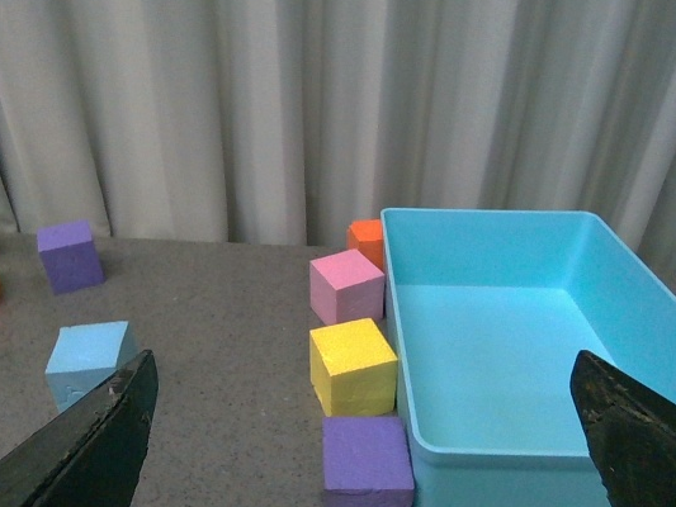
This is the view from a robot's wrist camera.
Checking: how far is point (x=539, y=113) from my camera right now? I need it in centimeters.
about 66.2 centimeters
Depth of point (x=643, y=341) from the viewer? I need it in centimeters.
about 46.8 centimeters
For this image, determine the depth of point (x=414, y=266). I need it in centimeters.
about 61.3 centimeters
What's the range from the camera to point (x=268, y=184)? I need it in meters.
about 0.672 meters
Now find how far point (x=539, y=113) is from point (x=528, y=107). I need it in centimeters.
about 1.7 centimeters
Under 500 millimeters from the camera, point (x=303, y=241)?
no
